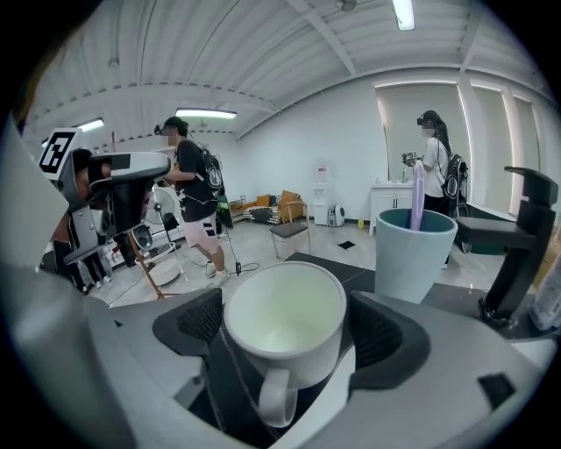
From where the picture was taken, the point at (398, 179) is about 1.91 metres away.
From where the picture was taken, the point at (272, 220) is about 3.46 metres away.
From where the picture was taken, the point at (341, 210) is about 2.63 metres away.
